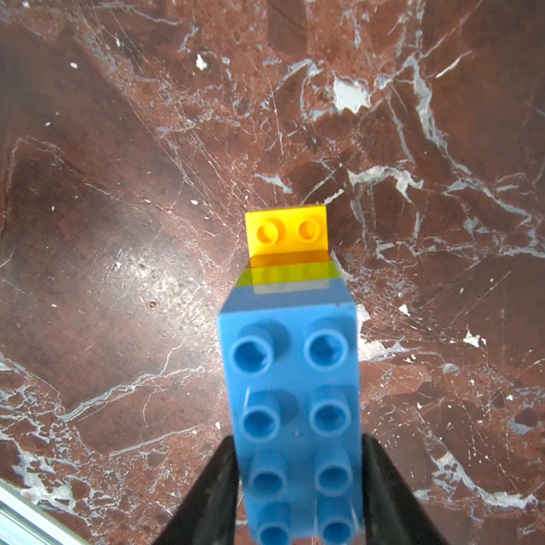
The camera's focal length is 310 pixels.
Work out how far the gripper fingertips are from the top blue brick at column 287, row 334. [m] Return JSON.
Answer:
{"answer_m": 0.046}
